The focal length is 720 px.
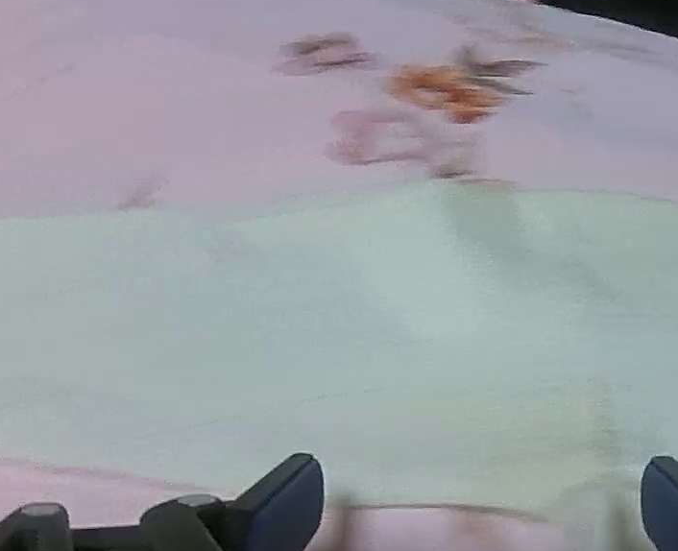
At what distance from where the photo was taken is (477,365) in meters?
0.232

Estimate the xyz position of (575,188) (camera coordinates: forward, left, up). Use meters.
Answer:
(0.301, -0.103, 0.039)

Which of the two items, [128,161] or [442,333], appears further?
[128,161]

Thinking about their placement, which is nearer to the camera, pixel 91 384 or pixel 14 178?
pixel 91 384

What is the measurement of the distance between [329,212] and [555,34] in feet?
0.755

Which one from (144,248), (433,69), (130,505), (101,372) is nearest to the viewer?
(130,505)

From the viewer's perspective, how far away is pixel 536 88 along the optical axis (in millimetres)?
362

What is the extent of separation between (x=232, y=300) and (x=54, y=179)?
108mm

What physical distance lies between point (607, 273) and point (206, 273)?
15.3cm

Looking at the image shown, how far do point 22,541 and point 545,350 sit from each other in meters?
0.188

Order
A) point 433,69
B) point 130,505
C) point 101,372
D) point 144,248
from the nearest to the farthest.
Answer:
point 130,505 < point 101,372 < point 144,248 < point 433,69

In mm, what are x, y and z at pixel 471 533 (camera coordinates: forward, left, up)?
(189, -35, -73)

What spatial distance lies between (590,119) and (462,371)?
182 mm

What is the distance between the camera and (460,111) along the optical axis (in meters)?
0.335

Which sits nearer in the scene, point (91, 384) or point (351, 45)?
point (91, 384)

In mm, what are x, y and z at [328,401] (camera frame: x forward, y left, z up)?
(220, 4, -39)

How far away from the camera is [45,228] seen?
0.878 feet

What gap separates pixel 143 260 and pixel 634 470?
0.608 feet

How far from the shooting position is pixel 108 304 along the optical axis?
9.57 inches

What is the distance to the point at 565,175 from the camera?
308 mm

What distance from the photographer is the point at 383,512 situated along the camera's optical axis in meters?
0.194

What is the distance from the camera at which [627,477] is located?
0.659ft

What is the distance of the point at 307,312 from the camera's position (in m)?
0.246
